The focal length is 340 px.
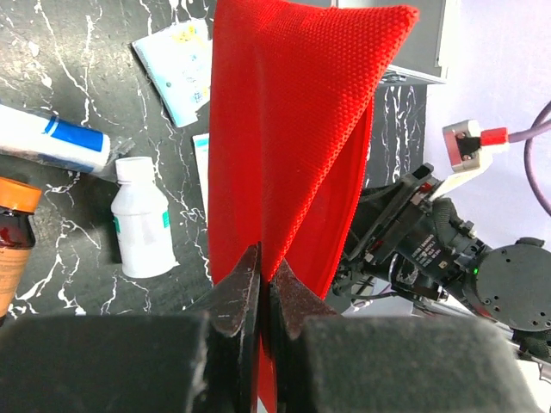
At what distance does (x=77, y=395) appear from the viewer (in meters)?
0.029

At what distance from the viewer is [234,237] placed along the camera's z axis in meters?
0.157

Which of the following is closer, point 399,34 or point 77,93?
point 399,34

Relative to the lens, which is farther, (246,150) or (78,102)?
(78,102)

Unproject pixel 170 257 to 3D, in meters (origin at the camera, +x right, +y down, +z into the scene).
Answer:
(-0.088, 0.044, 0.303)

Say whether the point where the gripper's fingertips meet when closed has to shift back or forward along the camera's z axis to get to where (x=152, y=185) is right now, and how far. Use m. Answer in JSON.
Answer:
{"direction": "forward", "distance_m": 0.137}

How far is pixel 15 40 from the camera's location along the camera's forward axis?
229 millimetres

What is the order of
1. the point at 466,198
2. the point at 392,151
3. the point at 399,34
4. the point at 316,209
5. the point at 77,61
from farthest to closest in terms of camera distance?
1. the point at 466,198
2. the point at 392,151
3. the point at 77,61
4. the point at 316,209
5. the point at 399,34

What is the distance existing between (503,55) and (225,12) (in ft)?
2.221

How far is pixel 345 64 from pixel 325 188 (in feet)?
0.234

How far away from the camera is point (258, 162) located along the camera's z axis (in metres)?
0.128

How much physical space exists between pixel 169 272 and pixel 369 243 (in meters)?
0.205

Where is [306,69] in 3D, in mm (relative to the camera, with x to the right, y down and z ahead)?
(10, -37, 90)

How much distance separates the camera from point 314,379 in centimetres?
3.1

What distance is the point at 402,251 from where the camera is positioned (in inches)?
12.71

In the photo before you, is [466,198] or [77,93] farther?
[466,198]

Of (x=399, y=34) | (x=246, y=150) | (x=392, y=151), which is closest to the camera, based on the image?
(x=399, y=34)

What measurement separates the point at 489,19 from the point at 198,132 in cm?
60.3

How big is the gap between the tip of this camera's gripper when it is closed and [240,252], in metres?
0.012

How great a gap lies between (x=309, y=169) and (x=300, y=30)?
0.039m

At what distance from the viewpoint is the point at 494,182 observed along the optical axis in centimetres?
68.6

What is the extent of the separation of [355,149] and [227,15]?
0.075 meters

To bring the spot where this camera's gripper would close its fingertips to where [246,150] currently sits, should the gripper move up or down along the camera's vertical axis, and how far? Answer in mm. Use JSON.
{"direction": "up", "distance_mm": 42}

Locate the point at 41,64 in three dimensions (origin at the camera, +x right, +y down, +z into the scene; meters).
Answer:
(-0.165, -0.105, 0.241)

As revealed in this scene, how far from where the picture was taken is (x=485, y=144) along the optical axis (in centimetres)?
26.5

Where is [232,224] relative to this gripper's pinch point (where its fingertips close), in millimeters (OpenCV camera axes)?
(-15, -12, 6)

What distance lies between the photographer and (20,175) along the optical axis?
0.245 meters
